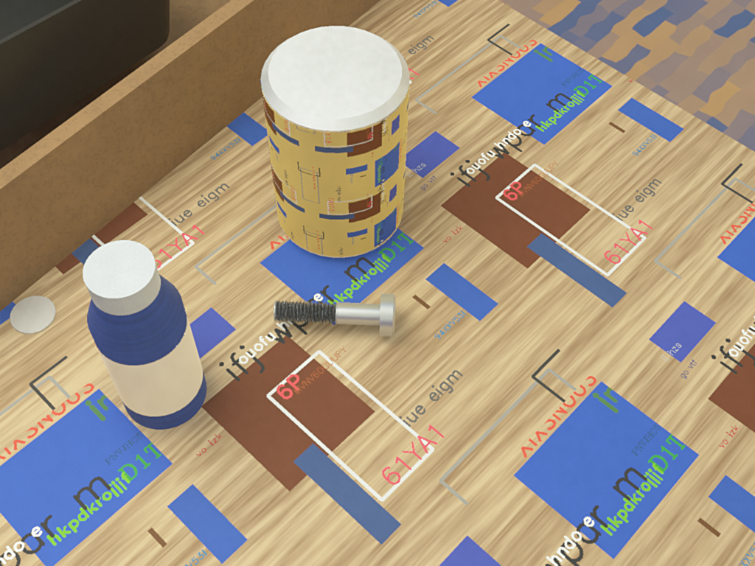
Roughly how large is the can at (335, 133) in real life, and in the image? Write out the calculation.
Physical span ≈ 12.5 cm
Edges: (335, 26), (335, 256)
Span in the image = 256 - 26 = 230 px
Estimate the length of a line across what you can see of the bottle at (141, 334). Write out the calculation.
Physical span ≈ 4.1 cm
Edges: (97, 348), (188, 321)
Span in the image = √((188 - 97)² + (348 - 321)²) = 95 px
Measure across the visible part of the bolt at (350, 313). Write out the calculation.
Physical span ≈ 6.4 cm
Edges: (273, 311), (394, 315)
Span in the image = √((394 - 273)² + (315 - 311)²) = 121 px
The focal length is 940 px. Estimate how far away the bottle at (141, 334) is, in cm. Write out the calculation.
Depth = focal length × physical span / span in the image = 940 × 4.1 / 95 = 40.6 cm
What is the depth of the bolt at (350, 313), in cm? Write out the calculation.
Depth = focal length × physical span / span in the image = 940 × 6.4 / 121 = 49.7 cm
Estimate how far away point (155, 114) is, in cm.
52.8
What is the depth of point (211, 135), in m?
0.582
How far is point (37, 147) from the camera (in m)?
0.478
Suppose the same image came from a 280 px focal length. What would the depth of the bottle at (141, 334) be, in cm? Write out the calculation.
Depth = focal length × physical span / span in the image = 280 × 4.1 / 95 = 12.1 cm
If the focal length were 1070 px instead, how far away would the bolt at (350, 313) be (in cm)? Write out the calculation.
Depth = focal length × physical span / span in the image = 1070 × 6.4 / 121 = 56.6 cm
